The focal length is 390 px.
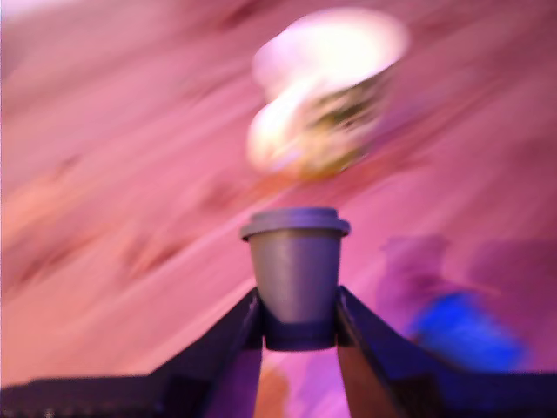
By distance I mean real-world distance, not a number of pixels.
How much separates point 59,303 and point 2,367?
4.4 centimetres

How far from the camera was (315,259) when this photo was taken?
107mm

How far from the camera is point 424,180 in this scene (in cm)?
29.2

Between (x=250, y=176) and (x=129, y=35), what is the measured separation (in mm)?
283

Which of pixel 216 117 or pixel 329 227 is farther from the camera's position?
pixel 216 117

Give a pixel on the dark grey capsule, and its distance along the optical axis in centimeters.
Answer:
(296,271), 10.7 centimeters

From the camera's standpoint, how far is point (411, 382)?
0.062 metres

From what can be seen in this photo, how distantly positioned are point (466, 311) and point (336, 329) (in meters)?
0.117

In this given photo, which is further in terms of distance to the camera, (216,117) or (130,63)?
(130,63)

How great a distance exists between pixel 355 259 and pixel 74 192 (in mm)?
220

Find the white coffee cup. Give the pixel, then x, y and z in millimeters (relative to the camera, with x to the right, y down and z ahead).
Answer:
(327, 86), at (28, -76, 238)

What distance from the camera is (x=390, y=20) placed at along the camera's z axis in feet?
1.469

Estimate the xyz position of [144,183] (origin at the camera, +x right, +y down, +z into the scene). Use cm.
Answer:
(-10.7, -2.3, 30.8)

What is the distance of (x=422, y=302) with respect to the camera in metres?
0.232

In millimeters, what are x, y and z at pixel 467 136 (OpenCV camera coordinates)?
(151, -62, 319)

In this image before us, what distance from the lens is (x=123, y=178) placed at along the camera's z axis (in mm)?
313

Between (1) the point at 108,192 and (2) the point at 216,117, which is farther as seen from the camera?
(2) the point at 216,117

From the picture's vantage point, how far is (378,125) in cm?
33.4

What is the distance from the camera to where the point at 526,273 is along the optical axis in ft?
0.788
